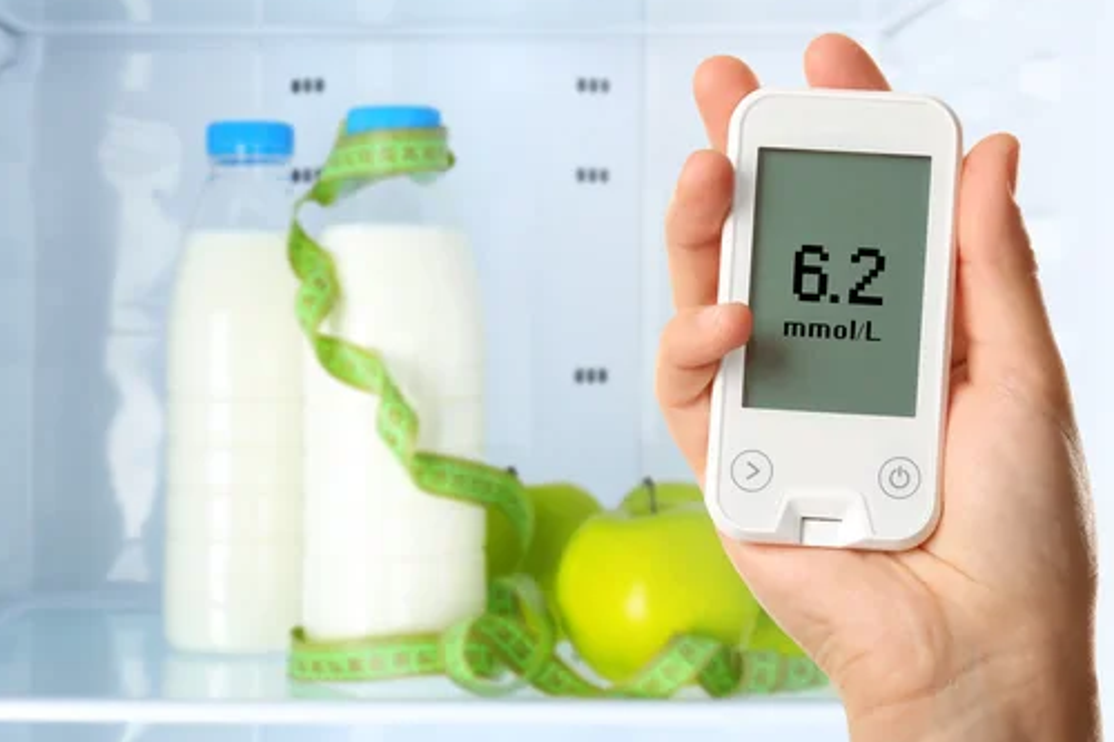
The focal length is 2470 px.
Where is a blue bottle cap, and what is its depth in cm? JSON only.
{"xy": [391, 119], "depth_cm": 111.1}
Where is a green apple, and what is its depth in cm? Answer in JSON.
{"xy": [649, 587], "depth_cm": 108.0}
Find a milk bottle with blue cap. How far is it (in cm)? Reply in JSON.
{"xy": [235, 408], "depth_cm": 116.4}
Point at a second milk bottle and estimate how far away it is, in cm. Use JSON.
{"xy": [437, 375], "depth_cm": 111.7}
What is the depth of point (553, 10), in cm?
129.1
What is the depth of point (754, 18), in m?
1.295
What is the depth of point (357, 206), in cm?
113.0
